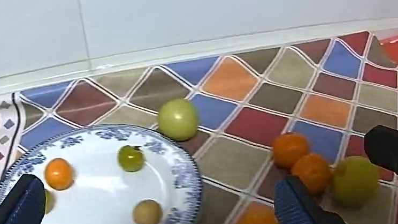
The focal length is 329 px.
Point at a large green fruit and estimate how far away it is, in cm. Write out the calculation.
Pixel: (178, 118)
Edges: (157, 120), (199, 120)
Apparent size = 199 - 157 = 42 px
True size: about 4.9 cm
Depth = focal length * true size / apparent size = 329 * 4.9 / 42 = 38.4 cm
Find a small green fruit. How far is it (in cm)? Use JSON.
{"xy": [130, 158], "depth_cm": 34.0}
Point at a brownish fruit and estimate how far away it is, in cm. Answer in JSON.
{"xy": [147, 214], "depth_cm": 27.5}
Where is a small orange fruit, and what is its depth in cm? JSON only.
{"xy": [59, 173], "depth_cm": 32.0}
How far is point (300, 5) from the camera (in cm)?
51.3
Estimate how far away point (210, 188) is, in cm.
32.2
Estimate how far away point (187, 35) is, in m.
0.494
